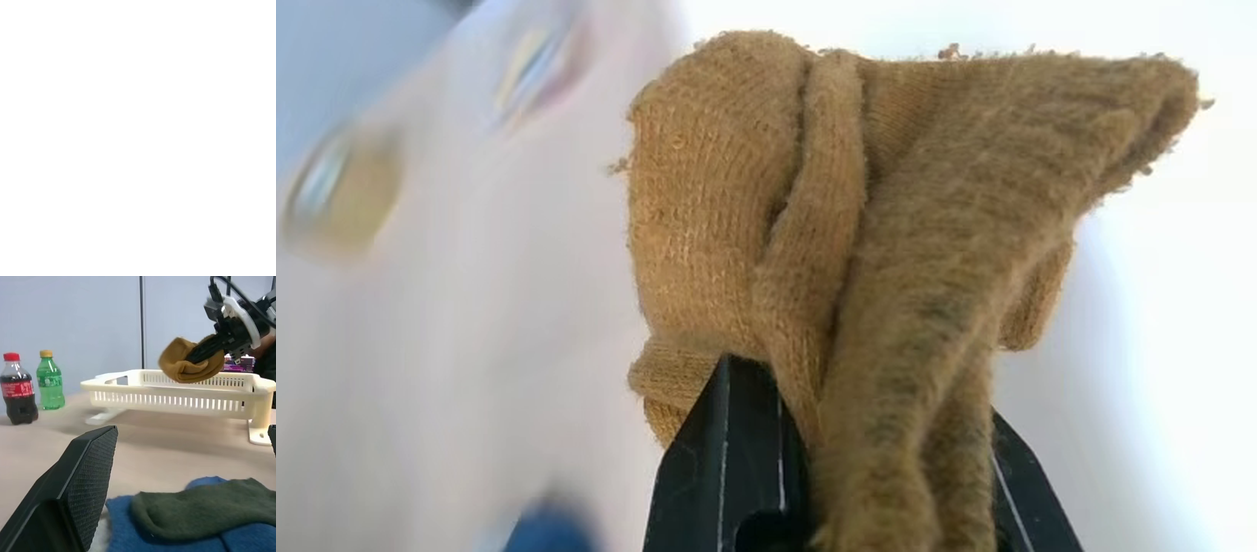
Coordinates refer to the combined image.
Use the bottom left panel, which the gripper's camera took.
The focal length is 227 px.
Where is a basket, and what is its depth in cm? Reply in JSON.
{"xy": [178, 394], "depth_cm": 37.7}
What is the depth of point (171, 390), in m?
0.377
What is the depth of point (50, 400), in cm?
56.8
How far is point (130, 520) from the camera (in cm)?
20.3
